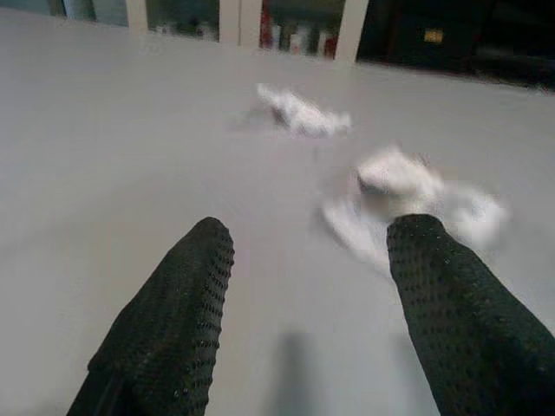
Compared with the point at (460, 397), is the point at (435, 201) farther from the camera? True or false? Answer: true
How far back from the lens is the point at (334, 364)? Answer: 0.168m
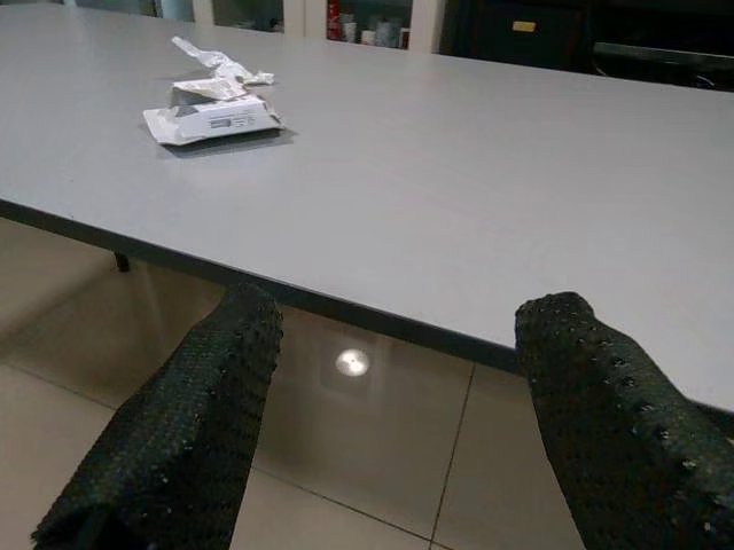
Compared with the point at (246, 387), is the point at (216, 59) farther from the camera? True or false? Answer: true
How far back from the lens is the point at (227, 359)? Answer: 0.071m
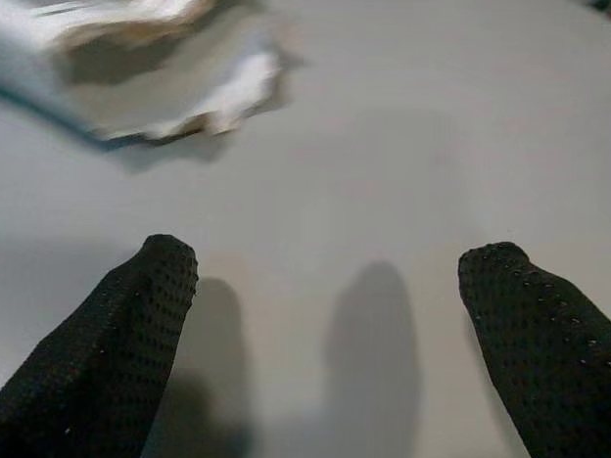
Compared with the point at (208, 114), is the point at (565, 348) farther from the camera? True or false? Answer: false
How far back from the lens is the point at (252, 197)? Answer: 0.139m
